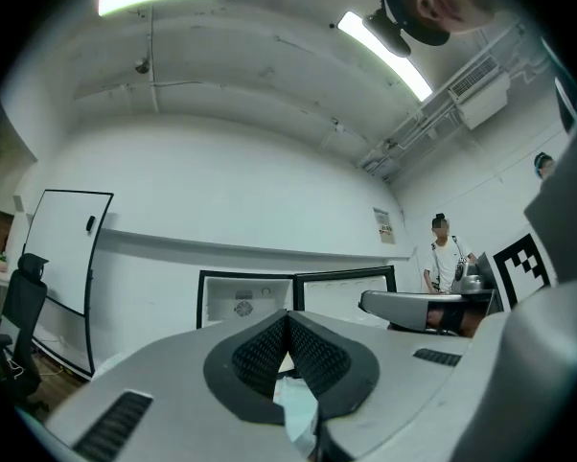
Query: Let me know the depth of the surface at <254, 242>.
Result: 45.4 in.
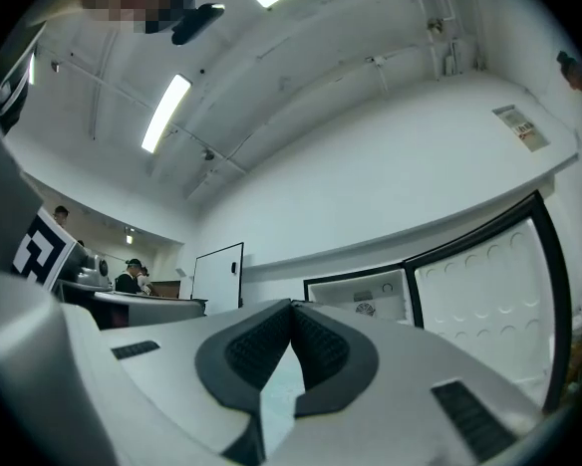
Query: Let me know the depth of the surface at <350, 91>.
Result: 50.0 in.
